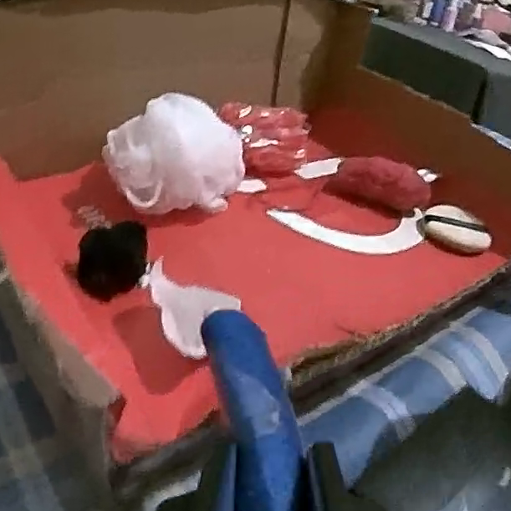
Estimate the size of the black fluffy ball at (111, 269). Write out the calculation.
Actual span ≈ 3.6 cm
Edges: (111, 227), (111, 298)
Span in pixels = 298 - 227 = 71 px
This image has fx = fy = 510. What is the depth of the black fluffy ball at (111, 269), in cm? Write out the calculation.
Depth = focal length * actual span / span in pixels = 510 * 3.6 / 71 = 25.9 cm
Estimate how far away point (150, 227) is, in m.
0.312
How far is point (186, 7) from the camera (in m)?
0.324
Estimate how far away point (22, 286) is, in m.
0.164
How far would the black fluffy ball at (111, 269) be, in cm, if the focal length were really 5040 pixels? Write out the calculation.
Depth = focal length * actual span / span in pixels = 5040 * 3.6 / 71 = 255.5 cm
